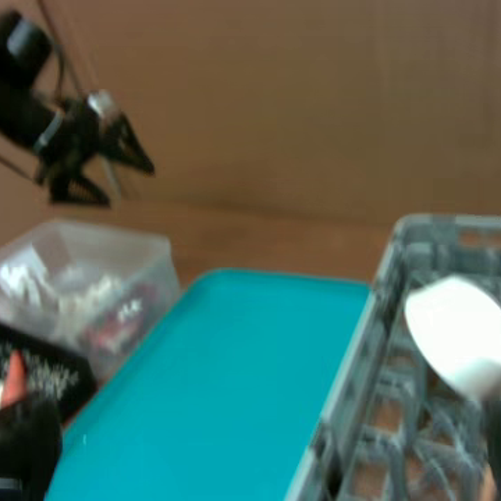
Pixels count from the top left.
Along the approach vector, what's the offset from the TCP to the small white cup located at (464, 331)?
10.2 inches.
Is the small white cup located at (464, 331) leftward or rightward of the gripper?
Should be right.
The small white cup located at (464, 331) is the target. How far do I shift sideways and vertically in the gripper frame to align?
Shift 6.5 inches to the right and 6.3 inches down.
